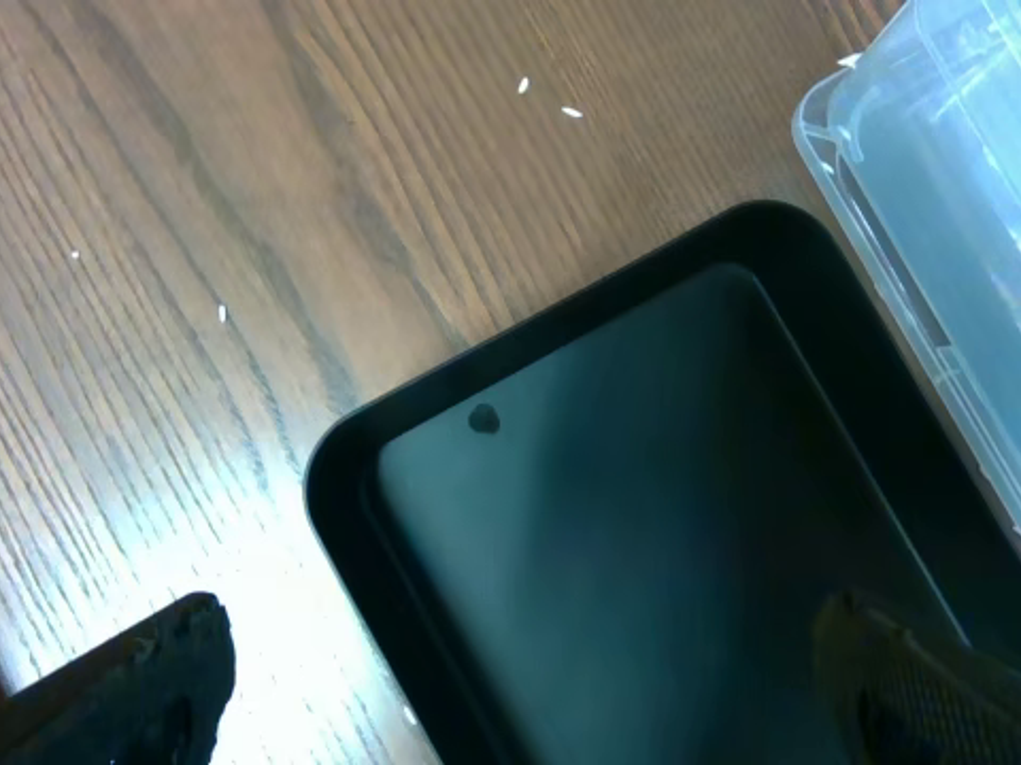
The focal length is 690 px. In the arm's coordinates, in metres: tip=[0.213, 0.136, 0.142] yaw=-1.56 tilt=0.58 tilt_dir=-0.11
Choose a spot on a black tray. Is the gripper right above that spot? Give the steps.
Black tray: pixel (603, 502)
Going straight down, the gripper lands at: (479, 527)
Gap right in the picture ≈ 0.045 m
Gap up in the picture ≈ 0.010 m
Picture right, in the arm's axes = (cos(yaw), sin(yaw)) = (cos(-1.56), sin(-1.56)) = (0.011, -1.000)
Picture up, in the arm's axes = (-sin(yaw), cos(yaw)) = (1.000, 0.011)
Move = gap right × picture right + gap up × picture up = 0.045 × (0.011, -1.000) + 0.010 × (1.000, 0.011) = (0.010, -0.045) m
Goal = tip + move = (0.213, 0.136) + (0.010, -0.045) = (0.223, 0.091) m
Length of the move = √(0.010² + (-0.045)²) = 0.046 m
Lined up (within 0.02 m)? 0.046 ≥ 0.02, so no
